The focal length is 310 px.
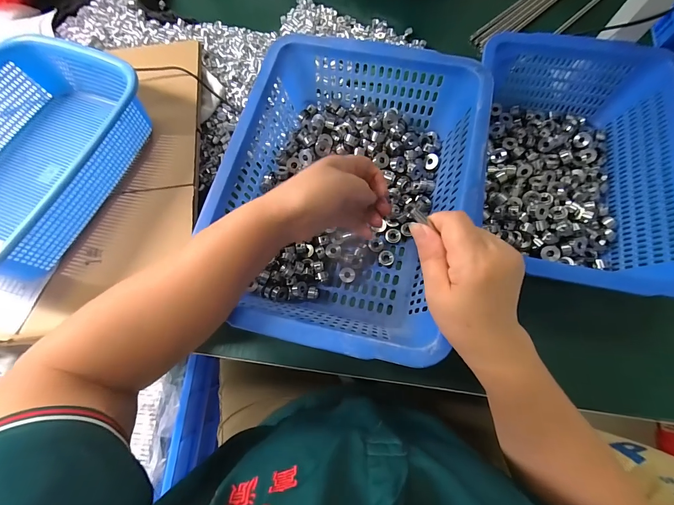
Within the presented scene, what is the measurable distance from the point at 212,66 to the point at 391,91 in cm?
28.1

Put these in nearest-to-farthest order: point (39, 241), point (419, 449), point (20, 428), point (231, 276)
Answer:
point (20, 428) < point (419, 449) < point (231, 276) < point (39, 241)

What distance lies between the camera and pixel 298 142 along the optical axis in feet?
1.320

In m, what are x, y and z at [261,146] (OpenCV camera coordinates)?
(-0.094, -0.132, 0.380)

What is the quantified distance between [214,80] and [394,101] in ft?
0.877

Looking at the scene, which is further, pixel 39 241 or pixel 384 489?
pixel 39 241

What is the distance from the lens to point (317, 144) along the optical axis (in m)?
0.391

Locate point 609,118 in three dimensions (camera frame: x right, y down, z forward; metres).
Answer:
(0.387, -0.190, 0.436)

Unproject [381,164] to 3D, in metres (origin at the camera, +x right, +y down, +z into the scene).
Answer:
(0.057, -0.114, 0.394)

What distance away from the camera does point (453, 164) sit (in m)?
0.366

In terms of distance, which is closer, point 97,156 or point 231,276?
point 231,276

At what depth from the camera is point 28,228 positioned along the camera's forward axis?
0.292 metres

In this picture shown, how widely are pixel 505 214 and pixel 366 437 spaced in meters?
0.292

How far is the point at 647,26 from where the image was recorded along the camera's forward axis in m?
0.357

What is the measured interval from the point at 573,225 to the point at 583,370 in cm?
17.4

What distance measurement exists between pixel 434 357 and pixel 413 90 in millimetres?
330

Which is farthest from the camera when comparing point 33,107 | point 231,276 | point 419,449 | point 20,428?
point 33,107

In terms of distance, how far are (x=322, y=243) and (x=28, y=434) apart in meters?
0.300

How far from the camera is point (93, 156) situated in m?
0.327

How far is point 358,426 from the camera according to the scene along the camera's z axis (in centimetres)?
24.7

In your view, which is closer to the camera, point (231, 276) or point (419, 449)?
point (419, 449)

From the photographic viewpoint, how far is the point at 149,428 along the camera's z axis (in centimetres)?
66.8

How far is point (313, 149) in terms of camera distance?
1.294 feet
